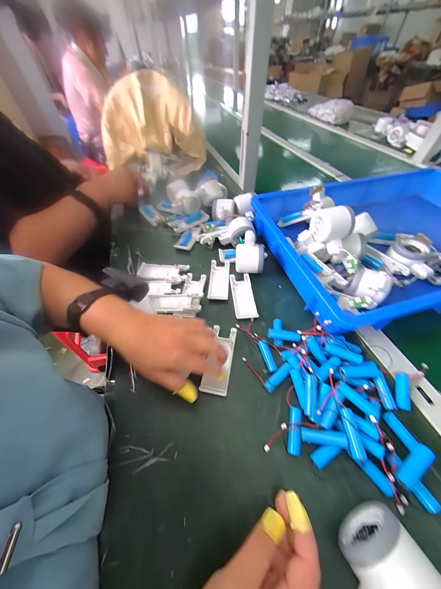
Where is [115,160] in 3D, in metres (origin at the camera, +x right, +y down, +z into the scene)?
(-0.377, -0.478, 0.720)

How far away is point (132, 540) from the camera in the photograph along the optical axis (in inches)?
8.19

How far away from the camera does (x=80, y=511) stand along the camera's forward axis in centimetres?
18.3

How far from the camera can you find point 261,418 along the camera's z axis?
0.269 m

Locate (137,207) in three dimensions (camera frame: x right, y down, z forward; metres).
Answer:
(-0.245, -0.258, 0.596)

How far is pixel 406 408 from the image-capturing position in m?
0.262

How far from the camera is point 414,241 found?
392 mm

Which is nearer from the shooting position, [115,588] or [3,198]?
[115,588]

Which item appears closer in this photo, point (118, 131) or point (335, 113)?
point (118, 131)

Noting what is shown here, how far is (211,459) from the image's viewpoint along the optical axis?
24.5cm

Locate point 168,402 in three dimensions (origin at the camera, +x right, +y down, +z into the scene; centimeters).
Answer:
(-7.5, 15.4, 28.8)

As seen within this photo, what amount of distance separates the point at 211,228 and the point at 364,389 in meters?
0.424

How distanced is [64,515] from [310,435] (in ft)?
0.829

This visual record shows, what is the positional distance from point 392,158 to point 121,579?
1345 mm

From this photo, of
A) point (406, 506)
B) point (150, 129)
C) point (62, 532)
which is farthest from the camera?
point (150, 129)

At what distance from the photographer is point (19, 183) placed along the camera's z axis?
15.42 inches

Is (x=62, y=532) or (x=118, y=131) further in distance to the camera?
(x=118, y=131)

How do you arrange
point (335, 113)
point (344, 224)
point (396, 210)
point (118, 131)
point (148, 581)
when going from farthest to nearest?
point (335, 113), point (118, 131), point (396, 210), point (344, 224), point (148, 581)

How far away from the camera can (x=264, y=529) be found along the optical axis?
176mm

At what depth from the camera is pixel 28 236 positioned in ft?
1.323

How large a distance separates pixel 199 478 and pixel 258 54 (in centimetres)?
86.4

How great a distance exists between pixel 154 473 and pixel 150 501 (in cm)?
2.3

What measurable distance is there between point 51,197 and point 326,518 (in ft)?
2.225
